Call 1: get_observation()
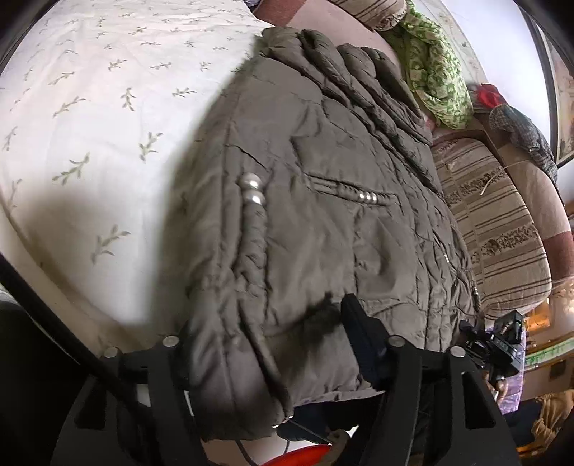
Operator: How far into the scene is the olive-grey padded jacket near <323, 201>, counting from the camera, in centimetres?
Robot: Approximately 14.2cm.
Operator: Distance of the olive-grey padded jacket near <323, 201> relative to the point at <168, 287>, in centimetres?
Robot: It's about 10.7cm.
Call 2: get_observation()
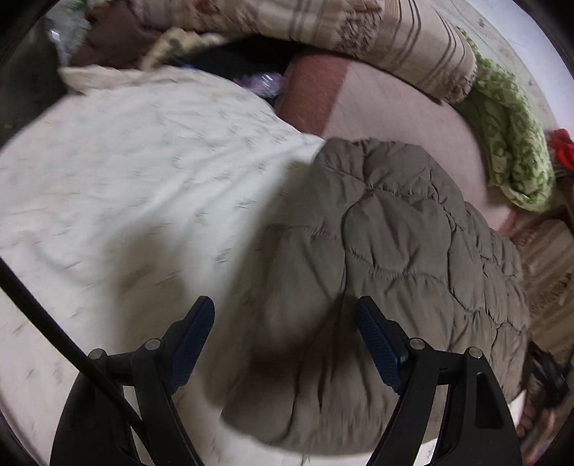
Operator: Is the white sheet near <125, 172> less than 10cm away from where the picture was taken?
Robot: no
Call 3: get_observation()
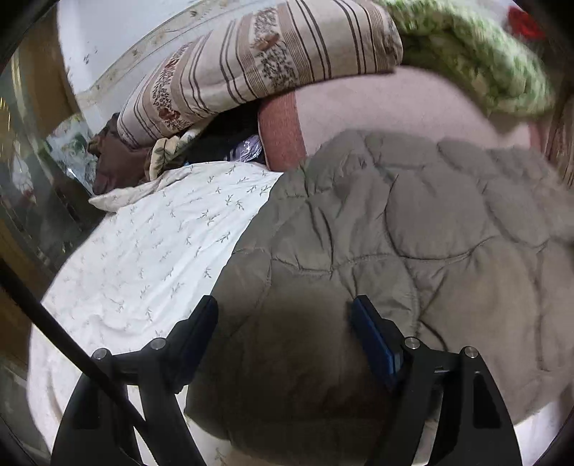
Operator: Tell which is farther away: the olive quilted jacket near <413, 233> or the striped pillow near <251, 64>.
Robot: The striped pillow is more distant.
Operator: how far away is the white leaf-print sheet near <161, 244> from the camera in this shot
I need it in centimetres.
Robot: Looks like 35.2cm.
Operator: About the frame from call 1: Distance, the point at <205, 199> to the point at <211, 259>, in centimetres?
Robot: Around 3.0cm, point to point.
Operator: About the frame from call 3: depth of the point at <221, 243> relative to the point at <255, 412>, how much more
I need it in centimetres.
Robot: Approximately 23.2cm.
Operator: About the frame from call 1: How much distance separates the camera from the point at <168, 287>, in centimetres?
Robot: Roughly 10.0cm.
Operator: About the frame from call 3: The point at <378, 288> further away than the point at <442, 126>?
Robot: no
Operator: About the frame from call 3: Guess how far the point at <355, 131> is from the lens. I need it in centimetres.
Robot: The point at <355, 131> sits about 21.5cm away.
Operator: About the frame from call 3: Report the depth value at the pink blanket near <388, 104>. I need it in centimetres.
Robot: About 34.4cm.
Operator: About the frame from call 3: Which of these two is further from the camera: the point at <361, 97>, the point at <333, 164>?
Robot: Farther: the point at <361, 97>
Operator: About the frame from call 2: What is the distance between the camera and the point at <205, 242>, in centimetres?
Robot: About 20.3cm from the camera.
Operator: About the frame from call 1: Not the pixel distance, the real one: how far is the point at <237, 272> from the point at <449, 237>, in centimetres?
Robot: Just about 43.5cm.
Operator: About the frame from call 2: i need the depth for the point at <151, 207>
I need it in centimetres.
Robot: Roughly 19.9cm.
